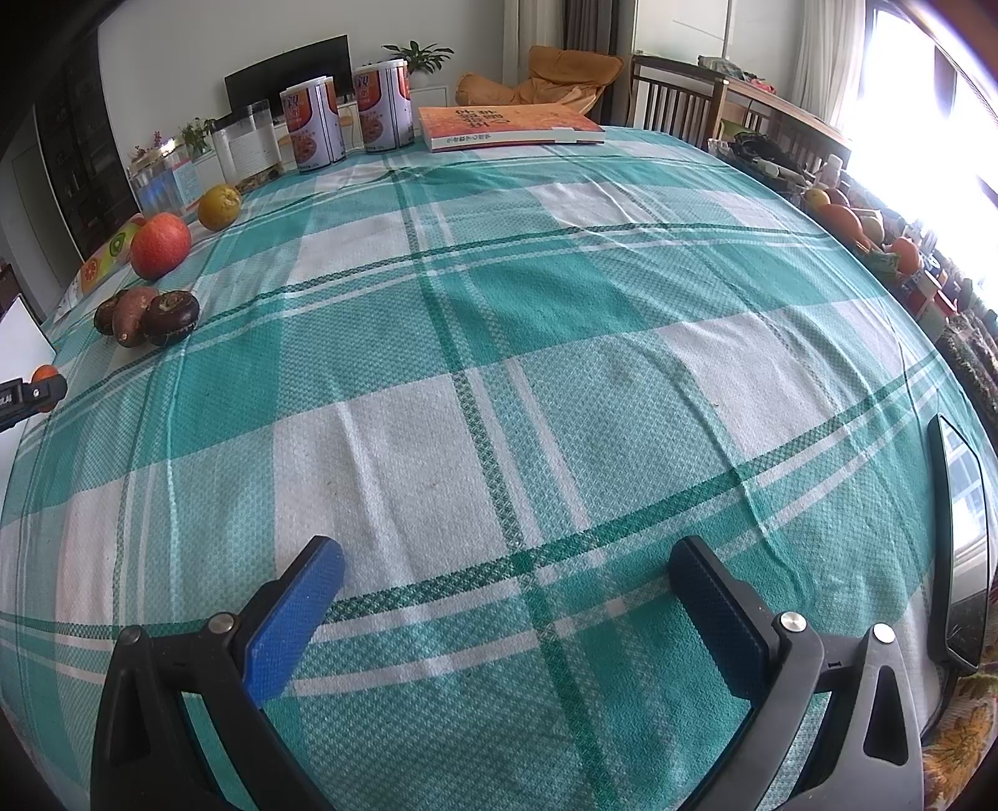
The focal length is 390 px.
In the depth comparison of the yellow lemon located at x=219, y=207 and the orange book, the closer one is the yellow lemon.
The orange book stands 1.1in high.
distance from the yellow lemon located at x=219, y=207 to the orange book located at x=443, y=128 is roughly 9.8in
